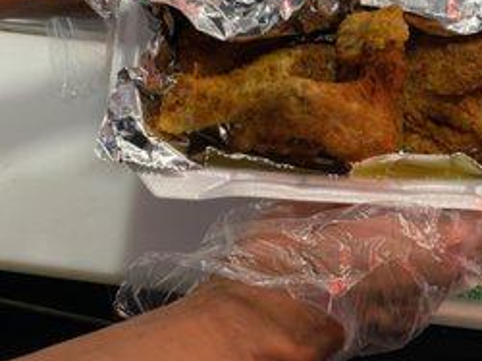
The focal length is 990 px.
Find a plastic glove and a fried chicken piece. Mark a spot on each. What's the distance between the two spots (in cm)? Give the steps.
Plastic glove: at (348, 263), depth ≈ 41.3 cm
Fried chicken piece: at (305, 95), depth ≈ 40.9 cm
Difference in the image plane ≈ 7.2 cm
Depth difference = 41.3 − 40.9 = 0.4 cm
Distance = √(difference in the image plane² + depth difference²) = √(7.2² + 0.4²) = 7.2 cm
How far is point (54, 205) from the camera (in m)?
0.485
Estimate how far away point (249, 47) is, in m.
0.442
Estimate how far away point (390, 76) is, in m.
0.425
